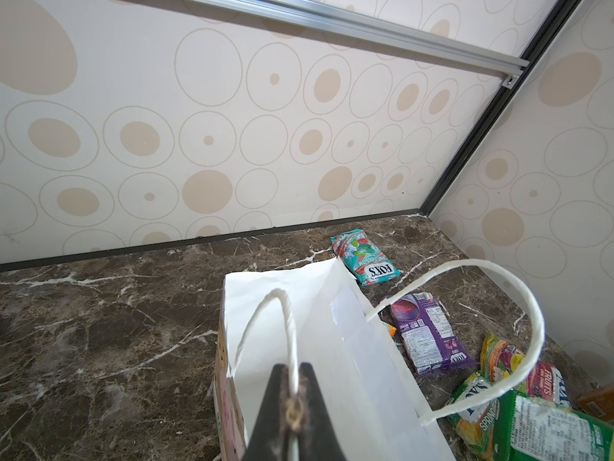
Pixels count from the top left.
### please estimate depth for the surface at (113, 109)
37.3 cm

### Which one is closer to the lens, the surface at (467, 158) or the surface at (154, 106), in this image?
The surface at (154, 106)

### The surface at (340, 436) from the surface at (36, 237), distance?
57.8 cm

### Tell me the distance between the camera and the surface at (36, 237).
43.2 cm

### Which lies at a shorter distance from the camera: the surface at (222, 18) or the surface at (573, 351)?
The surface at (222, 18)

